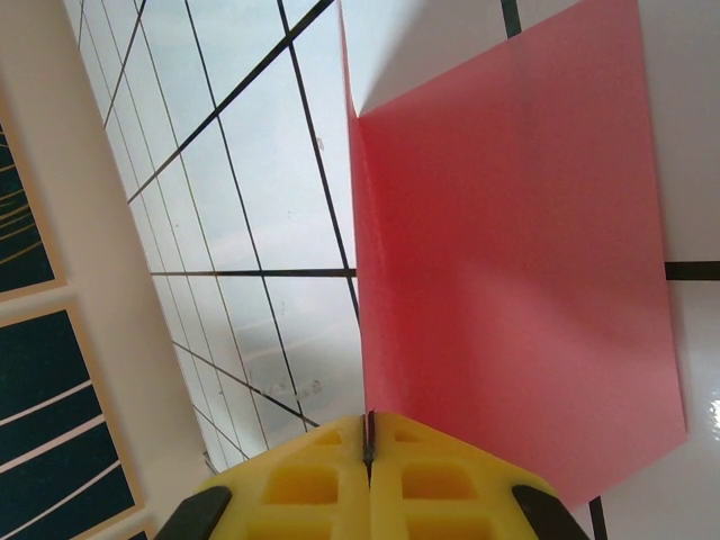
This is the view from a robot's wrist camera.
- What left-right and up-down translation of the end effector aligns it with the paper at (x=506, y=259), leaving depth alone in inches? Use signs: + is right and down.
= 1.5, -0.8
- Please report the distance between the lens and the paper at (x=506, y=259). (in inches)
= 4.9
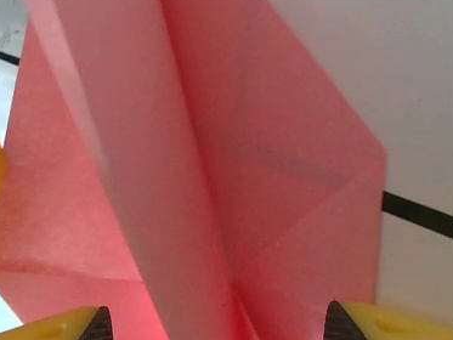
- What left-right and up-down translation of the end effector aligns it with the paper plane at (x=185, y=171), leaving depth alone in inches? Use signs: + is right and down.
= -0.3, -0.6
- Please report the distance between the lens and the paper plane at (x=185, y=171). (in inches)
= 4.6
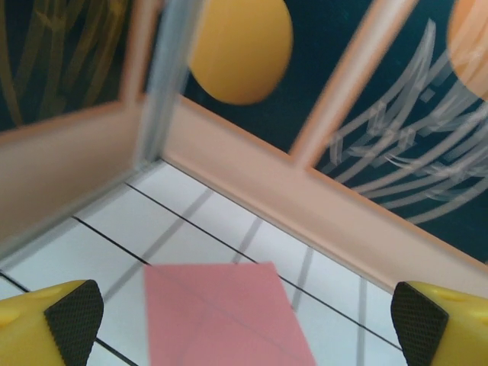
- What left-right and up-down translation of the end effector aligns it with the sheet at (x=221, y=312), leaving depth alone in inches? Count right and down as positive.
= -1.1, 8.9
- Please report the distance between the lens and the sheet at (x=221, y=312). (in inches)
= 14.3
